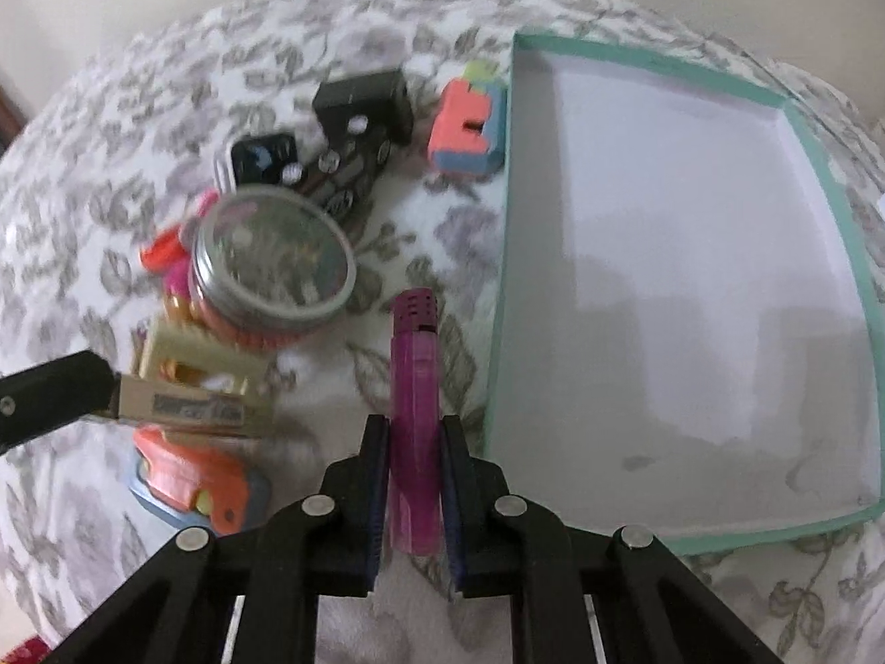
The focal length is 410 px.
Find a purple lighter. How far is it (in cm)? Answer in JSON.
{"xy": [414, 349], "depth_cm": 12.6}
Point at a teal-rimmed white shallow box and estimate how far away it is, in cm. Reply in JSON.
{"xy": [693, 377], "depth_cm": 15.2}
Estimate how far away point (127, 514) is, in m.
0.162
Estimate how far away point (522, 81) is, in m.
0.242
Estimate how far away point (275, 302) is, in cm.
15.5
